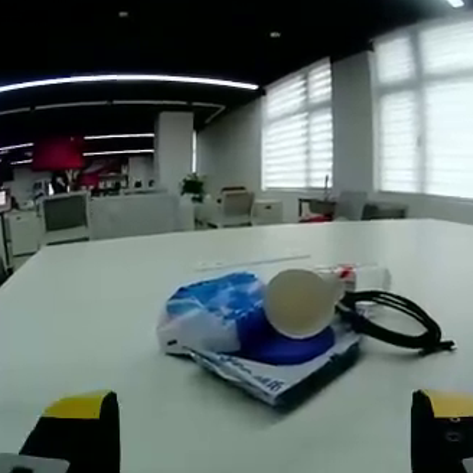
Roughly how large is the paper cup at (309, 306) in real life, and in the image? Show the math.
Actual span ≈ 7.2 cm
Edges: (265, 295), (334, 313)
Span in pixels = √((334 - 265)² + (313 - 295)²) = 71 px
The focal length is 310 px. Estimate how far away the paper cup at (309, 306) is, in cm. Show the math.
Depth = focal length × actual span / span in pixels = 310 × 7.2 / 71 = 31.4 cm
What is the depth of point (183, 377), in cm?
26.2
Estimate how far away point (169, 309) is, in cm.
29.0
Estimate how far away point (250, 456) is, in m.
0.172
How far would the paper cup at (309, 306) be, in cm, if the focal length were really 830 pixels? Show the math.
Depth = focal length × actual span / span in pixels = 830 × 7.2 / 71 = 84.2 cm
